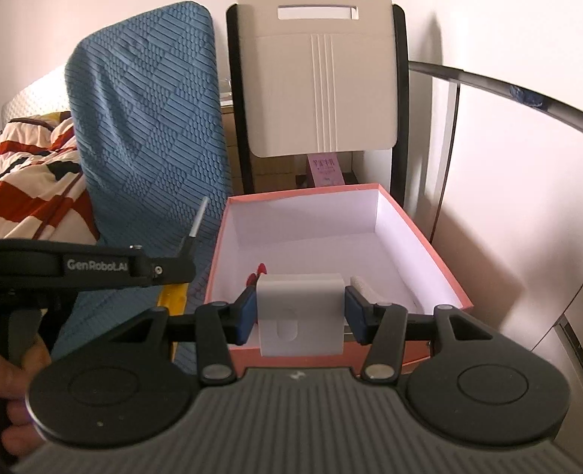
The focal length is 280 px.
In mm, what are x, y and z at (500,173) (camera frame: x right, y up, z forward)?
(321, 95, 326)

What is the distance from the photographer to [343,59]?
0.375m

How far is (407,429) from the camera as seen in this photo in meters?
0.040

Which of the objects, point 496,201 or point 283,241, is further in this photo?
point 283,241

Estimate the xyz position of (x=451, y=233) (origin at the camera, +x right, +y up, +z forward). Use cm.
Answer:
(32.5, 0.5, 49.3)

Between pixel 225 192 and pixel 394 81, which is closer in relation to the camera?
pixel 394 81

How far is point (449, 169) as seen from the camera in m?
0.464

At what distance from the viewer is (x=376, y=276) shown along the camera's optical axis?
0.473m

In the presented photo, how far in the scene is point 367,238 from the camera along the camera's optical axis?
545 millimetres

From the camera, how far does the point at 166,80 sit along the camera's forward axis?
405mm

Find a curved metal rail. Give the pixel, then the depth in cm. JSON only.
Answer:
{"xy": [519, 95], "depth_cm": 23.5}

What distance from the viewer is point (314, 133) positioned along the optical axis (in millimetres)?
451

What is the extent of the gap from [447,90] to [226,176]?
45.4 centimetres

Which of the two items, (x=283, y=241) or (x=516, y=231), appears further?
(x=283, y=241)

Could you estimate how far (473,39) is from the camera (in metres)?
0.279

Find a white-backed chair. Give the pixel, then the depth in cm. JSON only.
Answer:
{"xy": [321, 84], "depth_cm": 40.2}

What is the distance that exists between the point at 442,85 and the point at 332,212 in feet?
1.112

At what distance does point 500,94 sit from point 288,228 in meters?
0.443

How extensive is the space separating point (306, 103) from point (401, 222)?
25.6 cm
